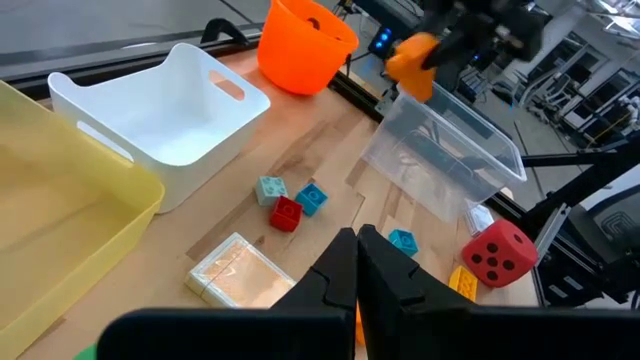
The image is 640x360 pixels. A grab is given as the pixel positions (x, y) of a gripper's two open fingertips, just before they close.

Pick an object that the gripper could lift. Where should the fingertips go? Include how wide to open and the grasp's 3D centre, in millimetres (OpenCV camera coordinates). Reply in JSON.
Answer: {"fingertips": [[254, 179], [297, 234]], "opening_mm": 90, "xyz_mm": [-58, 28, 399]}

